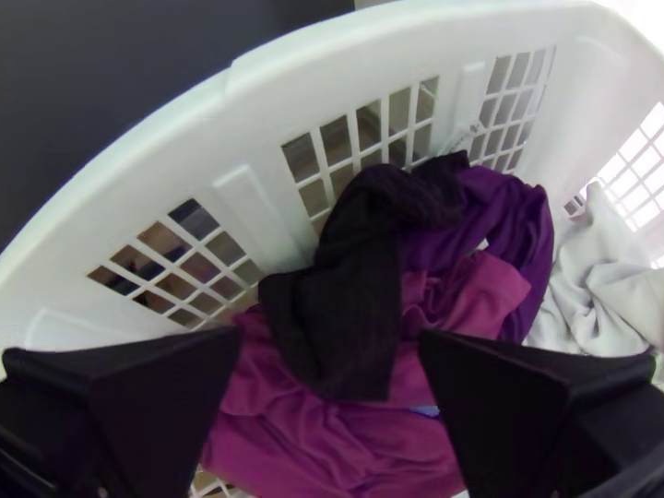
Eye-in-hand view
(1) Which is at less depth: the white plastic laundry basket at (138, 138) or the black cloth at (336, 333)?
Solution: the white plastic laundry basket
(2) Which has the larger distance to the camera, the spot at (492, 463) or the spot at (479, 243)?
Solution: the spot at (479, 243)
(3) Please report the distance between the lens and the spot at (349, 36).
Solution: roughly 11.2 cm
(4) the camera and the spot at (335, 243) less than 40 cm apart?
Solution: yes
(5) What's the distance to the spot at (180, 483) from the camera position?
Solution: roughly 6.1 cm
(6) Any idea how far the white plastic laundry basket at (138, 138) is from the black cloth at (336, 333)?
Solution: roughly 13.6 cm
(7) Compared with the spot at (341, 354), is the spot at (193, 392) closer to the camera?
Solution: yes
